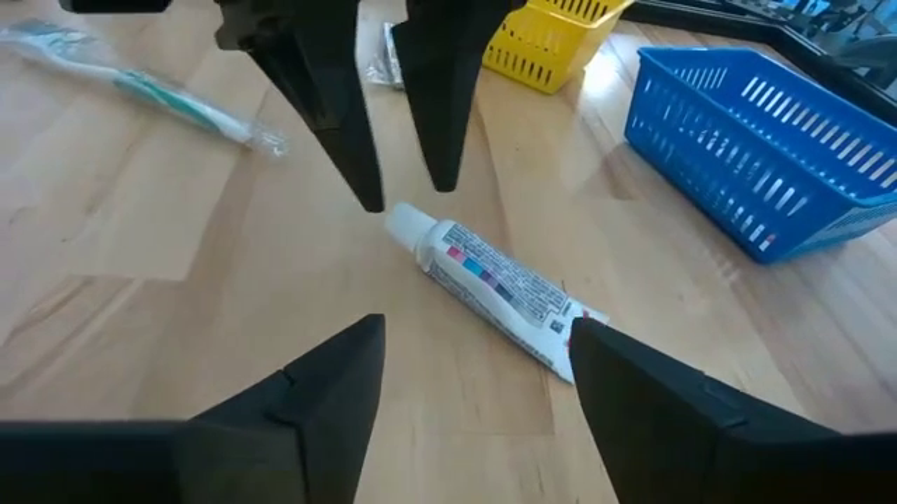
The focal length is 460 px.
Q1. my fingertips and the blue basket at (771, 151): how far apart, in inches? Return JSON.
A1. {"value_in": 7.8}

Q2. Would you say the small white tube is less than 5 inches from the gripper's fingertips? Return JSON.
A2. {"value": true}

